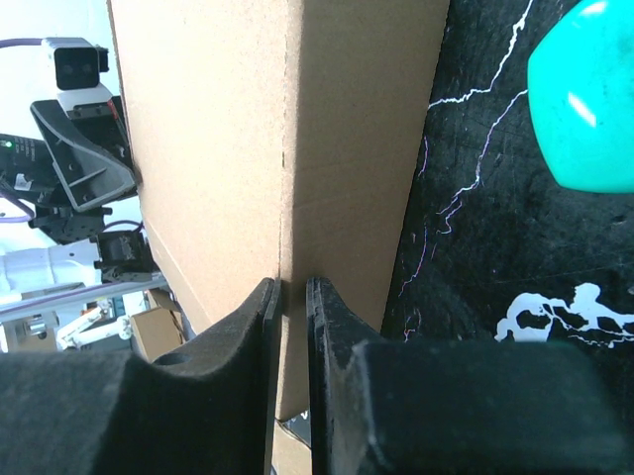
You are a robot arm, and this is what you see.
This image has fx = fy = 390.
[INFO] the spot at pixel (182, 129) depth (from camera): 7.9 inches
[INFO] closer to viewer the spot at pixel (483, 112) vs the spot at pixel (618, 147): The spot at pixel (618, 147)
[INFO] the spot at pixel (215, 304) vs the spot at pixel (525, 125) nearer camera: The spot at pixel (525, 125)
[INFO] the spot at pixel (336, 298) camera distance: 4.5 inches
